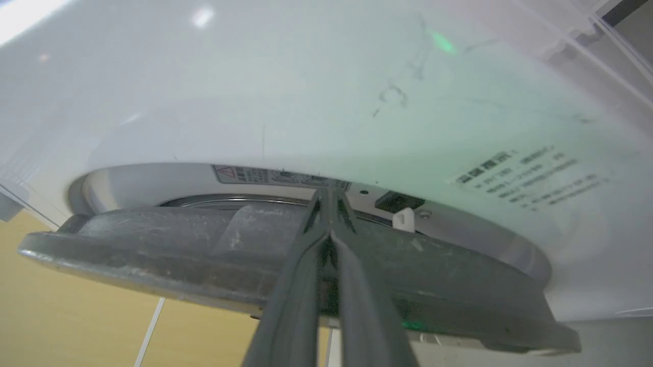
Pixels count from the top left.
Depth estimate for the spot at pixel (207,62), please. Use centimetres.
6.3 centimeters
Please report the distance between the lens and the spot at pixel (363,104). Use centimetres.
6.8 centimeters
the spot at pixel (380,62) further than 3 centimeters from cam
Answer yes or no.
yes
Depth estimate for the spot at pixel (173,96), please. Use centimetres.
7.4 centimeters
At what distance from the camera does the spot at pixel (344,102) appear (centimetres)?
6.8 centimeters
